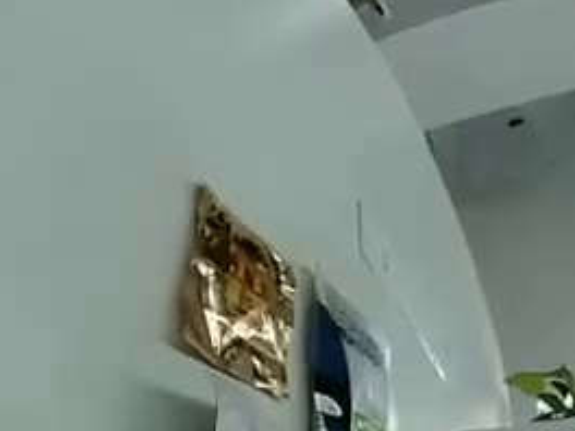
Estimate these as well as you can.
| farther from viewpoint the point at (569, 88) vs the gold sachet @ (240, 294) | The point at (569, 88) |
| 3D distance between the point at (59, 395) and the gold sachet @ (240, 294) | 8.2 cm |
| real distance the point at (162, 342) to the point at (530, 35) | 269.7 cm |
